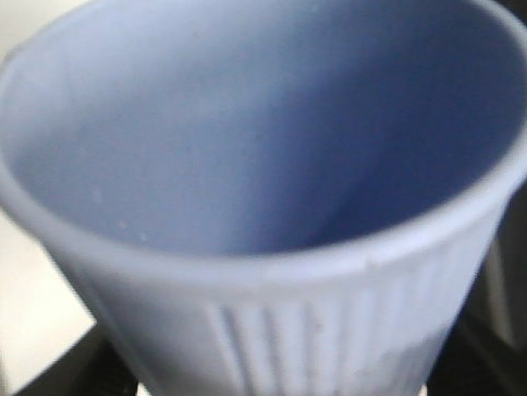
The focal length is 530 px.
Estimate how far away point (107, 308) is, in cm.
6.8
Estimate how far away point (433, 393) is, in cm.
7.9
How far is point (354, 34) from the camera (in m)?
0.105
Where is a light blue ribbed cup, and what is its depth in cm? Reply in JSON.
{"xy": [266, 158], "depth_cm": 12.8}
